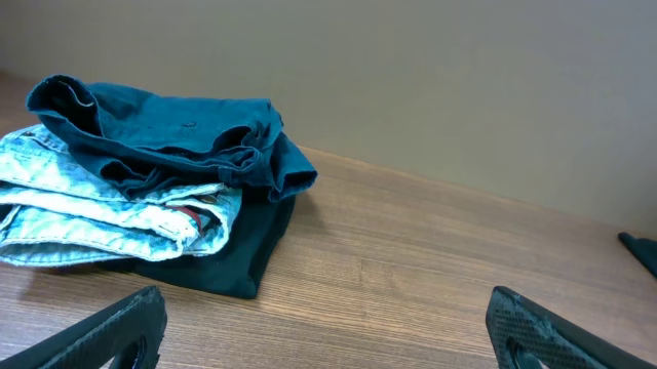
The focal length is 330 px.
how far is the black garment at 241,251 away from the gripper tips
22.4 centimetres
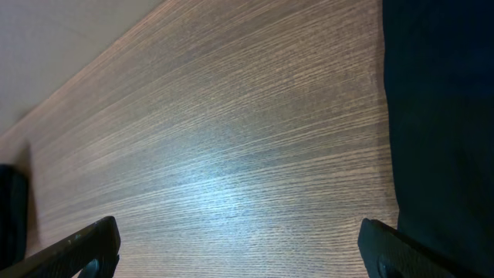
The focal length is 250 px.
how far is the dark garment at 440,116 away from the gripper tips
13.4 centimetres
